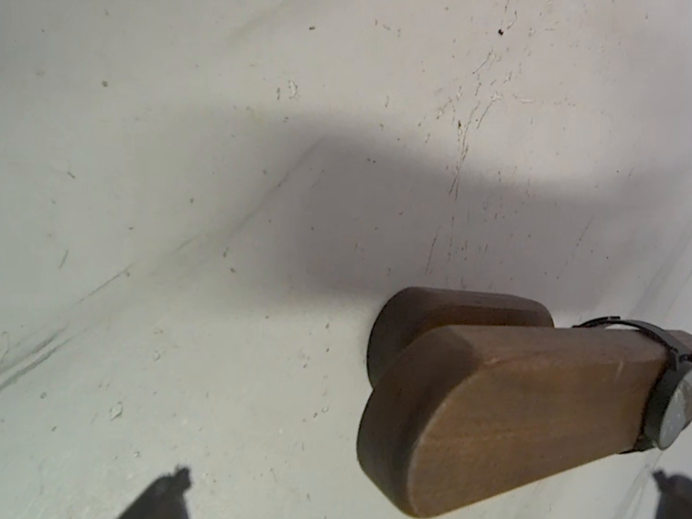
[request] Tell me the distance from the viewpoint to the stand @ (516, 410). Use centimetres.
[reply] Its depth is about 19.5 centimetres.
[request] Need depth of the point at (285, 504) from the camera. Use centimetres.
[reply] Its depth is about 25.6 centimetres.
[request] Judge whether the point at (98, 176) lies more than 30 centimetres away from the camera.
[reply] nope
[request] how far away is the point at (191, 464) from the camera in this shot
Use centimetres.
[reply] About 22.6 centimetres from the camera.
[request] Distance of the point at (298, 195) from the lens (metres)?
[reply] Its depth is about 0.234 metres.
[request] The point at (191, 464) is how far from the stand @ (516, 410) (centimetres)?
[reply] The distance is about 10.9 centimetres.
